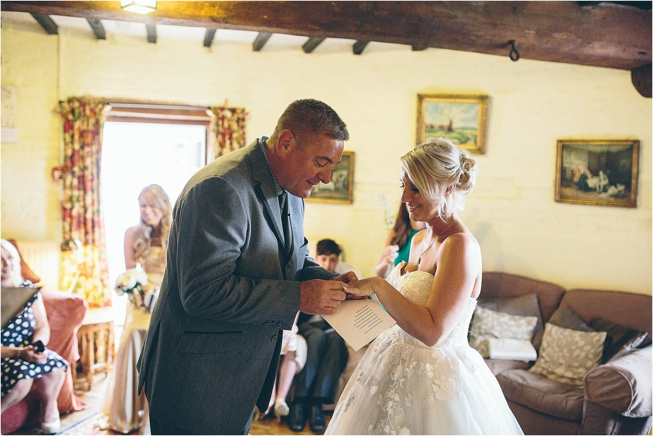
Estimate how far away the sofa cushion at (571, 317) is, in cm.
394.3
